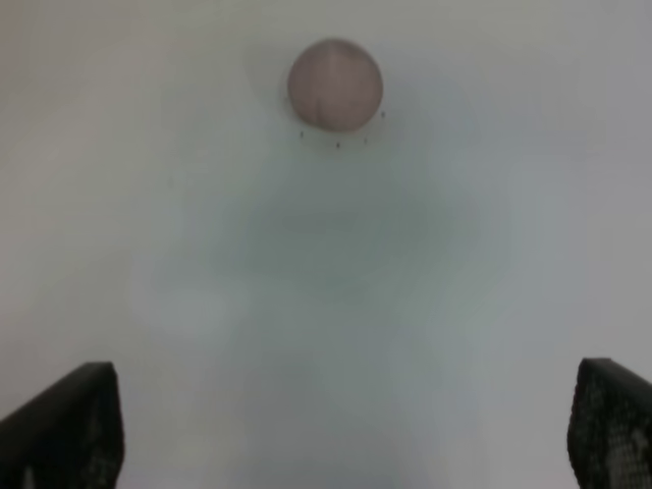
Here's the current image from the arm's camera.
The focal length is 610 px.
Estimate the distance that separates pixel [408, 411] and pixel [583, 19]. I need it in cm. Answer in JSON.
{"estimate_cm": 36.2}
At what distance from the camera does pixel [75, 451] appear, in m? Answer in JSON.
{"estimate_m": 0.100}
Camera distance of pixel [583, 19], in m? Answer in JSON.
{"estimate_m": 0.506}
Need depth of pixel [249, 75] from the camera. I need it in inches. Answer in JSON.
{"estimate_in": 18.6}
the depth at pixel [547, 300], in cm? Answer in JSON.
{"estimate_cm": 37.6}
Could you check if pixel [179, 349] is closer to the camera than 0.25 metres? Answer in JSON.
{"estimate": false}
